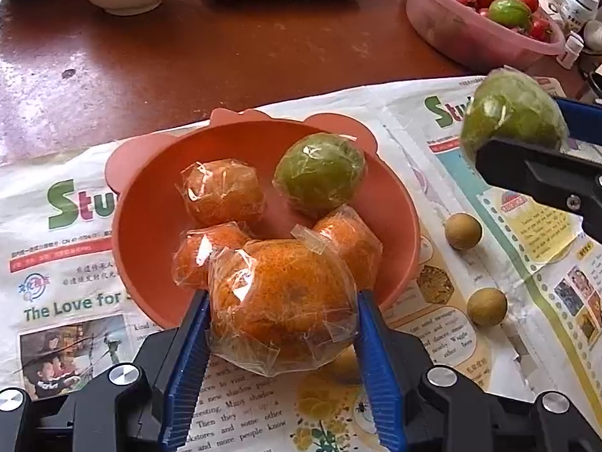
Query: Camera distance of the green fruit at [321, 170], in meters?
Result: about 0.192 m
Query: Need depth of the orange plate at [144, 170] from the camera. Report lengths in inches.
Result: about 7.7 in
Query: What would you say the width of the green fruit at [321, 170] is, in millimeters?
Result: about 43 mm
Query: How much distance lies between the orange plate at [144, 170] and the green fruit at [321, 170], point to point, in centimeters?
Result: about 9.1 cm
